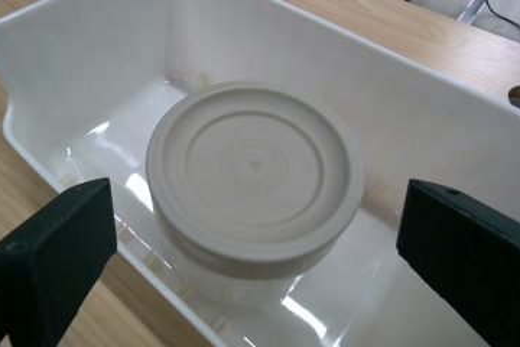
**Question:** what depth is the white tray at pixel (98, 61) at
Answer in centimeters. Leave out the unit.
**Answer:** 20.5

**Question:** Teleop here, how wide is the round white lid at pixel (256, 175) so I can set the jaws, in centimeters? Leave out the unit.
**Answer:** 7.5

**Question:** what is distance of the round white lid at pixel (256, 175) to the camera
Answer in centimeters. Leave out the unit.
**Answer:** 11.9

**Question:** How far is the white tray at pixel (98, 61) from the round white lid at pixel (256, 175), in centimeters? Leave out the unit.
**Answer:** 14.8

